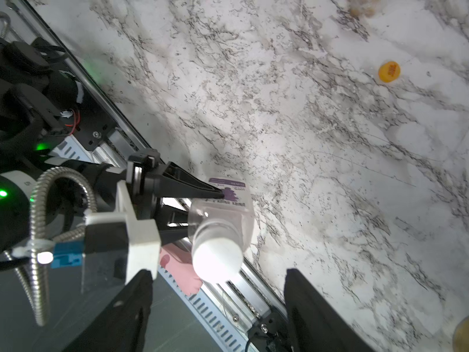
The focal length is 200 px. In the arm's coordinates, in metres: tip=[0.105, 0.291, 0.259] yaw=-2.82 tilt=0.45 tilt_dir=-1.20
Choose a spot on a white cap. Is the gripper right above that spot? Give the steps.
White cap: at (217, 257)
Going straight down, the gripper lands at: (224, 243)
Gap right in the image ~ -0.005 m
Gap up in the image ~ -0.010 m
Image right, in the arm's axes = (cos(yaw), sin(yaw)) = (cos(-2.82), sin(-2.82)) = (-0.949, -0.316)
Image up, in the arm's axes = (-sin(yaw), cos(yaw)) = (0.316, -0.949)
Move = gap right * image right + gap up * image up = -0.005 * (-0.949, -0.316) + (-0.010) * (0.316, -0.949) = (0.002, 0.011) m
Target = tip + move = (0.105, 0.291) + (0.002, 0.011) = (0.107, 0.302) m
Length of the move = sqrt(0.002**2 + 0.011**2) = 0.011 m
Lined up (within 0.02 m)? 0.011 < 0.02, so yes
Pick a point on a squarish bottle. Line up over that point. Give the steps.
Squarish bottle: at (214, 221)
Going straight down, the gripper lands at: (224, 243)
Gap right in the image ~ -0.009 m
Gap up in the image ~ 0.011 m
Image right, in the arm's axes = (cos(yaw), sin(yaw)) = (cos(-2.82), sin(-2.82)) = (-0.949, -0.316)
Image up, in the arm's axes = (-sin(yaw), cos(yaw)) = (0.316, -0.949)
Move = gap right * image right + gap up * image up = -0.009 * (-0.949, -0.316) + 0.011 * (0.316, -0.949) = (0.012, -0.008) m
Target = tip + move = (0.105, 0.291) + (0.012, -0.008) = (0.117, 0.283) m
Length of the move = sqrt(0.012**2 + (-0.008)**2) = 0.014 m
Already lined up (within 0.02 m)? 0.014 < 0.02, so yes
